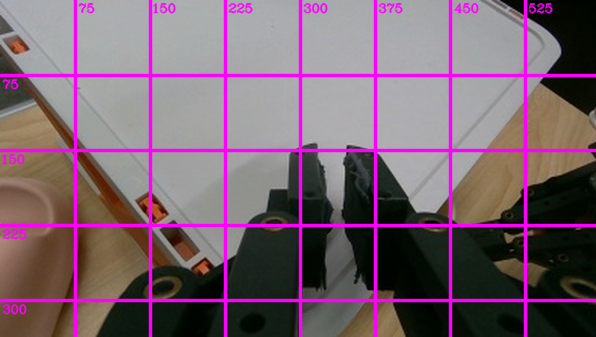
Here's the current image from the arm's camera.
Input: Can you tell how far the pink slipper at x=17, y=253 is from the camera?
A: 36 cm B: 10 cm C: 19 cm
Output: C
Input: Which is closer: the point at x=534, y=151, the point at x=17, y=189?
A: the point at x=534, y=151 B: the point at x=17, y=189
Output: B
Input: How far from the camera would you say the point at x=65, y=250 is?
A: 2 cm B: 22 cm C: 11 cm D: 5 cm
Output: B
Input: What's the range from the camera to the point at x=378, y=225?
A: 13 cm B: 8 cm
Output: B
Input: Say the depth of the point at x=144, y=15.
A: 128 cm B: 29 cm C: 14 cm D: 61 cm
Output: C
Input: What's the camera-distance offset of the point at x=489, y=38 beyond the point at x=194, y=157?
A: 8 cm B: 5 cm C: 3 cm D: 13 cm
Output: A
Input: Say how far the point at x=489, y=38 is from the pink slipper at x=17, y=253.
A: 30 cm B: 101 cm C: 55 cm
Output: A
